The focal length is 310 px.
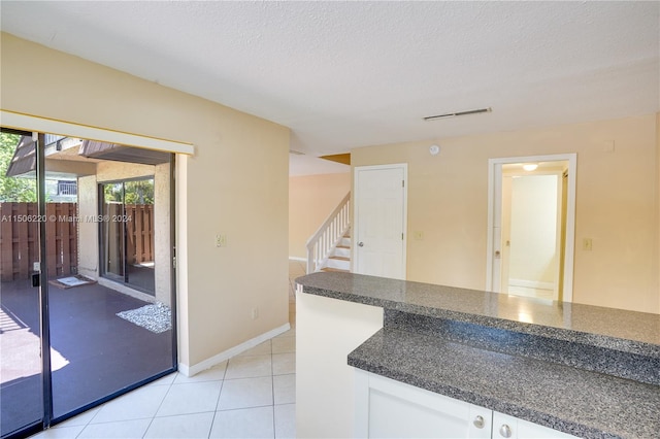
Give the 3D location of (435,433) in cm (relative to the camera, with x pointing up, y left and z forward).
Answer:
(-71, -35, 102)

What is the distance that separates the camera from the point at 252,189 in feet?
10.3

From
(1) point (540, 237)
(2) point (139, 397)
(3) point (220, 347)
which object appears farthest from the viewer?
(1) point (540, 237)

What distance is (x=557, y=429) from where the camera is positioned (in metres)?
0.81

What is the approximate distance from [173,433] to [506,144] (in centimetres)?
410

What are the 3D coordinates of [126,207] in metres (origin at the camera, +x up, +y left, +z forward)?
(0.09, 1.61, 2.42)

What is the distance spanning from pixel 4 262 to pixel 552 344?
280cm

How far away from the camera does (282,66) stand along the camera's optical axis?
2.02 meters

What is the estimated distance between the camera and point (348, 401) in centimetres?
149

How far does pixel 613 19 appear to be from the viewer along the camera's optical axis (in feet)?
4.94

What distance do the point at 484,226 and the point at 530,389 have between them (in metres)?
3.04

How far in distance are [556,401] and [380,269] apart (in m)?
3.50

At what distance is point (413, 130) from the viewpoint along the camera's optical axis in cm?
358

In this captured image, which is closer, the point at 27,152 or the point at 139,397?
the point at 27,152

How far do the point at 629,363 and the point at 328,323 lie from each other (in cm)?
112

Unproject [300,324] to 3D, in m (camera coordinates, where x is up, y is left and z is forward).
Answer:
(-0.56, 0.16, 1.65)

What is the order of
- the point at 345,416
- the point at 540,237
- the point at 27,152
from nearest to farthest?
the point at 345,416 → the point at 27,152 → the point at 540,237

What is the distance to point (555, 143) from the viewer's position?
10.8ft

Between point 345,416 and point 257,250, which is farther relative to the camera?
point 257,250

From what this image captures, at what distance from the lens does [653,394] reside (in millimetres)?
916

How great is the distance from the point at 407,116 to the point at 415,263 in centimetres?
195

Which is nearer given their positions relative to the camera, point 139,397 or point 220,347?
point 139,397

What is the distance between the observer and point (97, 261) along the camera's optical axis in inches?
90.0
